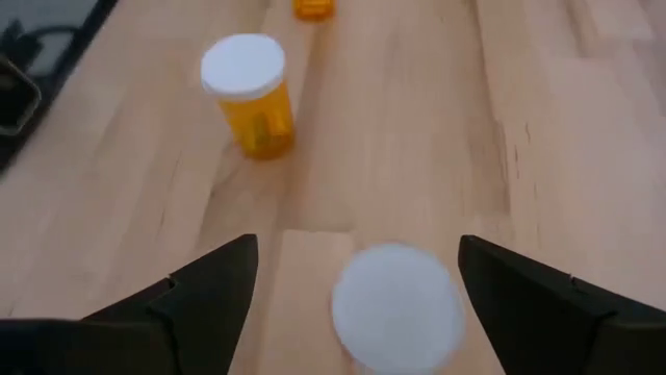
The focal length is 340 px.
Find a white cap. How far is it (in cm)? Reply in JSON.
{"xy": [244, 60], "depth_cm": 17.3}
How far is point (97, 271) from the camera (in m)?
0.19
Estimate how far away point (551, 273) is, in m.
0.08
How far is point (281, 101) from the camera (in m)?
0.19
